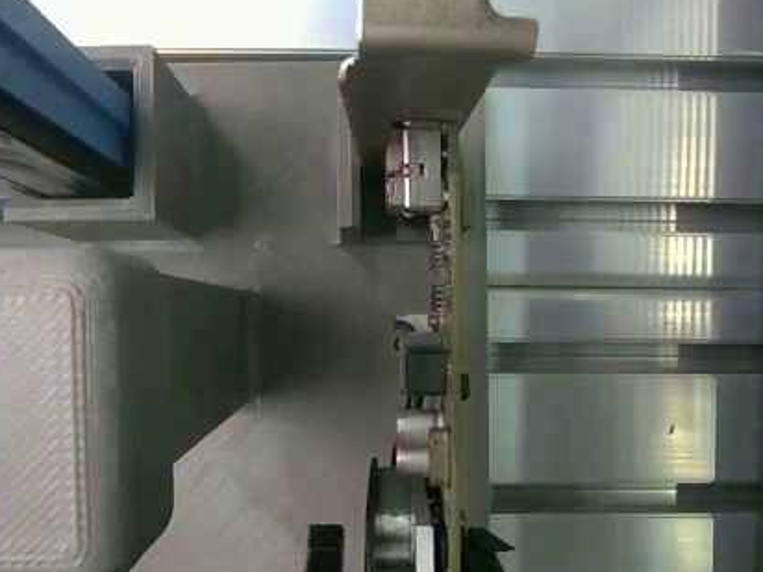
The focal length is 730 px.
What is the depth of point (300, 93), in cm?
19.8
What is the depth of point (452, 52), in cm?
7.9
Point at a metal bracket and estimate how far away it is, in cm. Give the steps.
Position in the image: (434, 41)
Endpoints: (360, 42), (534, 51)
Size in pixels = √((534 − 360)² + (51 − 42)²) = 174 px
True size ≈ 1.9 cm
Depth = focal length × true size ÷ size in pixels = 730 × 1.9 ÷ 174 = 8.0 cm
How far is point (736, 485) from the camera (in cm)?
20.5
